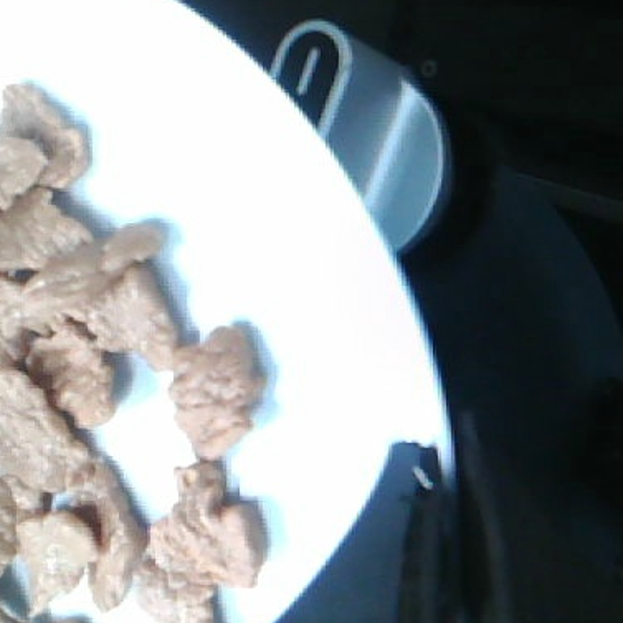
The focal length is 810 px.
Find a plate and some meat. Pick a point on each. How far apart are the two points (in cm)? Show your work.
Plate: at (204, 149), depth ≈ 13.6 cm
Meat: at (215, 389), depth ≈ 14.1 cm
Offset in the image plane ≈ 4.1 cm
Depth offset = 14.1 - 13.6 = 0.5 cm
Distance = √(offset in the image plane² + depth offset²) = √(4.1² + 0.5²) = 4.1 cm
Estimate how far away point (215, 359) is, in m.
0.14
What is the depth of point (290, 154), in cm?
12.5
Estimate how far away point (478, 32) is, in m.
0.17
